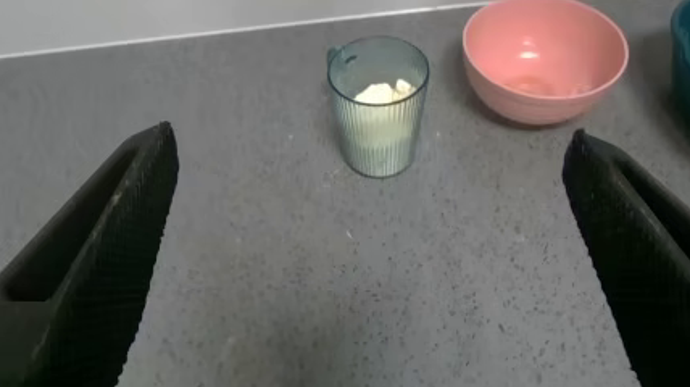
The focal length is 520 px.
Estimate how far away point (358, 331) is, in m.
0.409
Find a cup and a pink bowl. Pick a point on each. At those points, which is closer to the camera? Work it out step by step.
Cup: pixel (379, 107), depth ≈ 40.7 cm
Pink bowl: pixel (545, 57), depth ≈ 53.7 cm
Depths: 40.7 < 53.7
Closer: cup
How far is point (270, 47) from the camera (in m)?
0.630
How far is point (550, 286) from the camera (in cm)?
41.6
